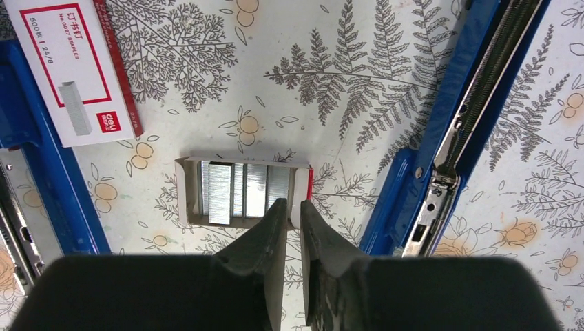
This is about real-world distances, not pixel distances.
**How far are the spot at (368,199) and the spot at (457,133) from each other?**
6.2cm.

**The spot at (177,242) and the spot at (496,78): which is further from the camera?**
The spot at (177,242).

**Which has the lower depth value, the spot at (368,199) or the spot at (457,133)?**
The spot at (457,133).

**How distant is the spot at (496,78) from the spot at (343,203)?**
9.7cm.

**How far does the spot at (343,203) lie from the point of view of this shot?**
17.8cm.

